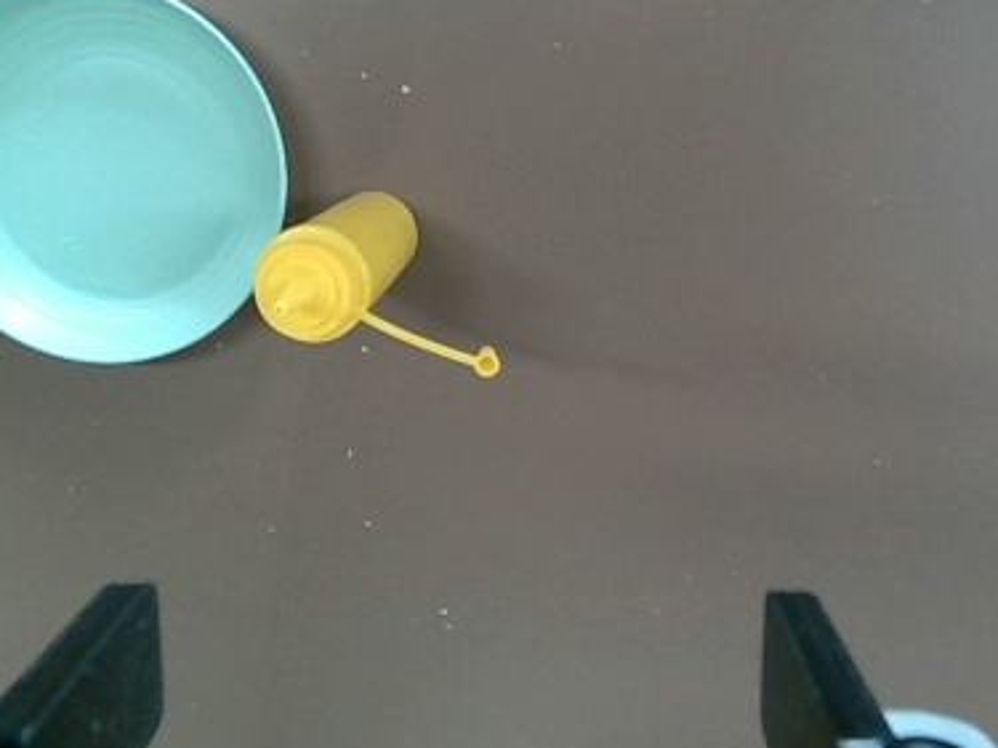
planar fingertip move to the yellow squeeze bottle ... left: 2.8 in / up: 0.7 in
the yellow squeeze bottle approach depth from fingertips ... 9.5 in
